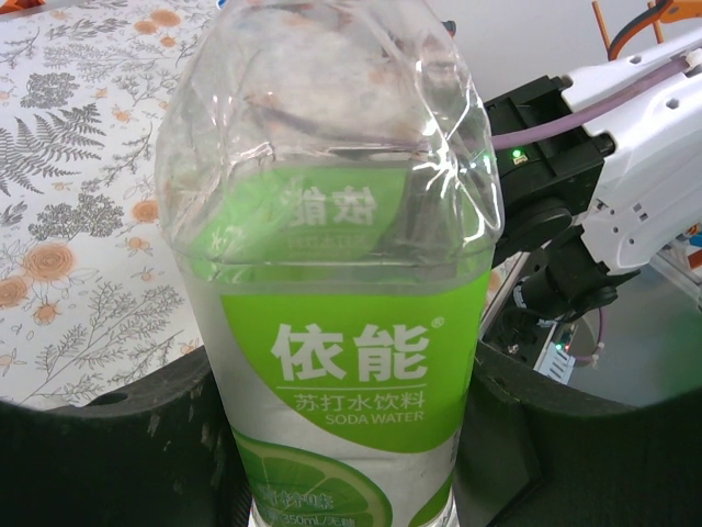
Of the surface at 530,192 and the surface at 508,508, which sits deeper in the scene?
It's the surface at 530,192.
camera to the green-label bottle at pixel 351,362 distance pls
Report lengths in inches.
About 3 in.
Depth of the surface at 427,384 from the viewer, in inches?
Close to 3 in.
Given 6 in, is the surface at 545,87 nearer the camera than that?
No.
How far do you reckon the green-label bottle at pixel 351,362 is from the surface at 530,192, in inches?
Estimated: 7 in.
